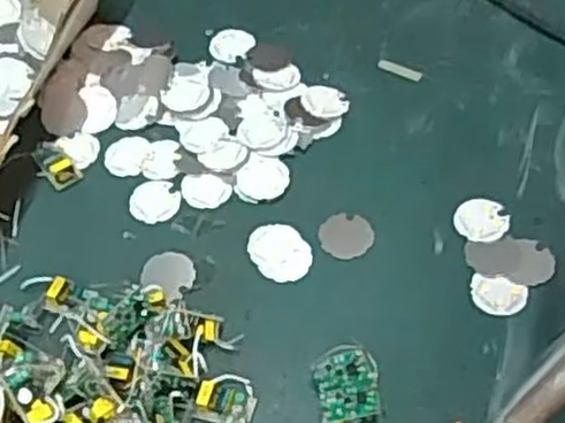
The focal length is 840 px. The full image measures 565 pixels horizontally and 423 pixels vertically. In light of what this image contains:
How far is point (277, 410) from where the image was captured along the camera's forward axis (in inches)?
13.51

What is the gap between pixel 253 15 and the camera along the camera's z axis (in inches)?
18.96

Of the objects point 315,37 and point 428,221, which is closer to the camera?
point 428,221

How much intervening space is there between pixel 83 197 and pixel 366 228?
5.46 inches

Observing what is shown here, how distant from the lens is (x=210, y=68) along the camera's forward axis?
45.4cm

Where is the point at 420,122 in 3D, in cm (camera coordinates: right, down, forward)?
(7.1, -4.5, 43.3)

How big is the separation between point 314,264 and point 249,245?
1.28 inches

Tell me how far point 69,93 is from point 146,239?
99 millimetres

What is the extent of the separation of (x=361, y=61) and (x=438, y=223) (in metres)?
0.111

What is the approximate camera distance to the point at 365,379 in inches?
13.17

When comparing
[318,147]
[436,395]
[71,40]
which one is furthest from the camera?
[71,40]

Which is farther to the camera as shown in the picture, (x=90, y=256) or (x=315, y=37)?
(x=315, y=37)

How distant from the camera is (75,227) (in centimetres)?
40.0

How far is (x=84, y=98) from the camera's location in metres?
0.437

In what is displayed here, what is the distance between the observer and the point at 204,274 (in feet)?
1.249

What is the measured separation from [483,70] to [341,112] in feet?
0.271

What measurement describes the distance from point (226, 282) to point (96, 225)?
0.072 m

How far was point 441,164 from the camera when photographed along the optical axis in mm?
415

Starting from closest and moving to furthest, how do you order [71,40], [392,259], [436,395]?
1. [436,395]
2. [392,259]
3. [71,40]

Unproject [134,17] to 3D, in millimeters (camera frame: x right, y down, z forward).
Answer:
(-84, -110, 482)

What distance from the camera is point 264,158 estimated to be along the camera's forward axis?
41.6 centimetres

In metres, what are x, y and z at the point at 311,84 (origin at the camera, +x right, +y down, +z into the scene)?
(0.015, -0.067, 0.446)

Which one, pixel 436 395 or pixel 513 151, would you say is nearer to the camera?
pixel 436 395
